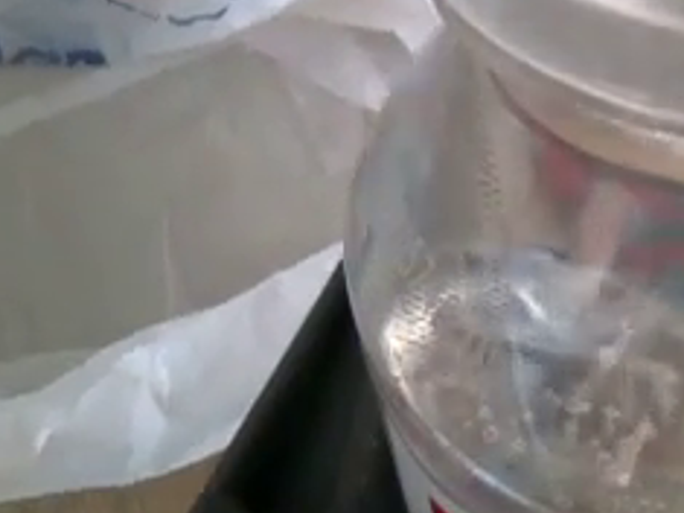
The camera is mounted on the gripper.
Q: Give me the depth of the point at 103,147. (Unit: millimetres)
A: The depth is 336mm.
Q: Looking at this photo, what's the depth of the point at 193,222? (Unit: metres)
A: 0.33m.
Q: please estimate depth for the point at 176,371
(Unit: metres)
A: I'd estimate 0.26m.
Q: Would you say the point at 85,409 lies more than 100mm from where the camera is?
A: Yes.
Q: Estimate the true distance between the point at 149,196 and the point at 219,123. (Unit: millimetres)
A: About 41mm apart.
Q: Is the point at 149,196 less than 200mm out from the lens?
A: No.
